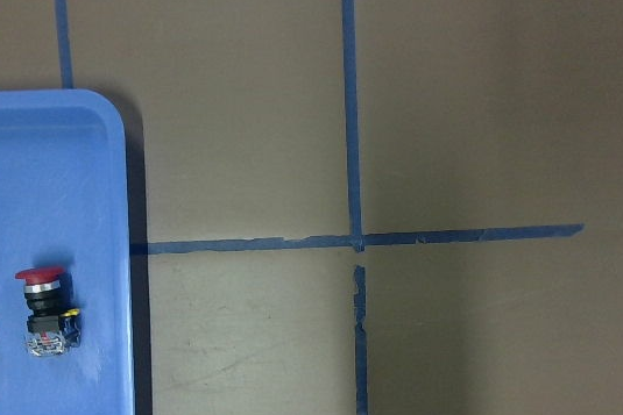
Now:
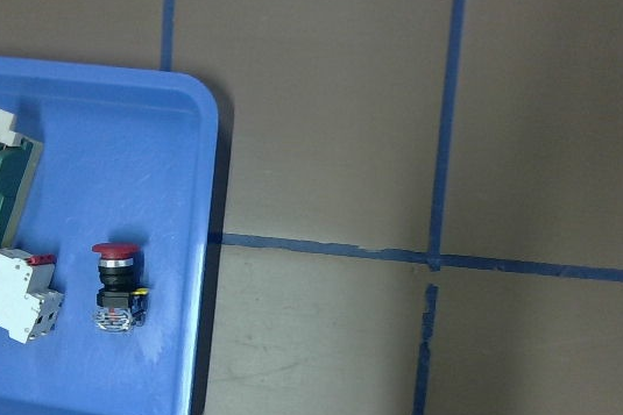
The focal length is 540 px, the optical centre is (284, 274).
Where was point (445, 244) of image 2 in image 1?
[366, 225]
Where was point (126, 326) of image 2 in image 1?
[60, 348]
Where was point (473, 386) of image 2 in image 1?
[411, 360]
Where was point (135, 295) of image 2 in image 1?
[66, 317]
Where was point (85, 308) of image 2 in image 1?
[19, 337]
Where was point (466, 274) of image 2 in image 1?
[389, 252]
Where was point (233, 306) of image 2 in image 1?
[167, 314]
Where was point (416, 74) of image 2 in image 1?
[313, 65]
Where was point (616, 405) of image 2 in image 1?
[548, 358]
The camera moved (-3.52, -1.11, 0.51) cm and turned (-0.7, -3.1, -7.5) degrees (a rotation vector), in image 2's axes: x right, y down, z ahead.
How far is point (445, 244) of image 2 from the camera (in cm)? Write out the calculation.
In image 1: (366, 225)
Lens distortion: small
Without the rotation = (366, 225) rotated by (0.7, 3.1, 7.5) degrees = (402, 231)
Shift in x = 402 − 445 = -43 px
Pixels from centre = 402 − 284 = 118 px
Depth = (focal length × move right − pixels from centre × move ahead) ÷ shift = (540 × (-3.52) − 118 × 0.51) ÷ (-43) = (-1900.8 − 60.18) ÷ (-43) = -1960.98 ÷ (-43) = 45.6 cm
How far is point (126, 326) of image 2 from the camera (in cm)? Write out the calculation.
In image 1: (60, 348)
Lens distortion: small
Without the rotation = (60, 348) rotated by (0.7, 3.1, 7.5) degrees = (87, 313)
Shift in x = 87 − 126 = -39 px
Pixels from centre = 87 − 284 = -197 px
Depth = (focal length × move right − pixels from centre × move ahead) ÷ shift = (540 × (-3.52) − (-197) × 0.51) ÷ (-39) = (-1900.8 − (-100.47)) ÷ (-39) = -1800.33 ÷ (-39) = 46.2 cm
